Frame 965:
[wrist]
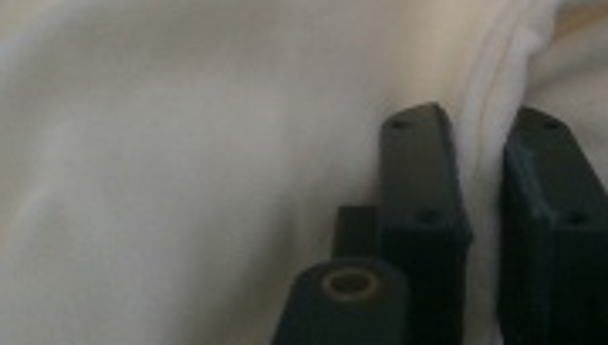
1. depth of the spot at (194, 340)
10.0 centimeters
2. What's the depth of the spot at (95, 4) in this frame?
12.1 centimeters
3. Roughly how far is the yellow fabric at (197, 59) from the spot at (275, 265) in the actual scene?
3.5 centimeters
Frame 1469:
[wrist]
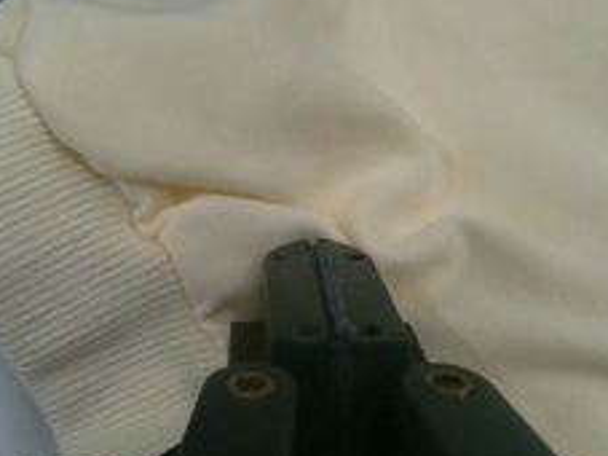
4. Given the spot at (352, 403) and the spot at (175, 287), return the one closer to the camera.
the spot at (352, 403)
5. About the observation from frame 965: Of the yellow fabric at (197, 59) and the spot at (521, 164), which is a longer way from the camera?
the yellow fabric at (197, 59)
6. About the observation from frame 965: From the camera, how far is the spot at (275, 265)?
10.1 centimeters
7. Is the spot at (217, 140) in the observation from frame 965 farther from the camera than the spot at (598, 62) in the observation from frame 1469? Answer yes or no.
no
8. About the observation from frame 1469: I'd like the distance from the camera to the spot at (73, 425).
10.8 centimeters
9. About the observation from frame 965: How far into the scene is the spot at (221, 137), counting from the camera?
10.7 centimeters
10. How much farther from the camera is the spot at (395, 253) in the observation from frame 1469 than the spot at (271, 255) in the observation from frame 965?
3.1 centimeters
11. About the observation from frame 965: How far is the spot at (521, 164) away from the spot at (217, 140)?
4.4 centimeters
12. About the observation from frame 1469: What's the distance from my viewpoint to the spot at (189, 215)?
11.4 centimeters
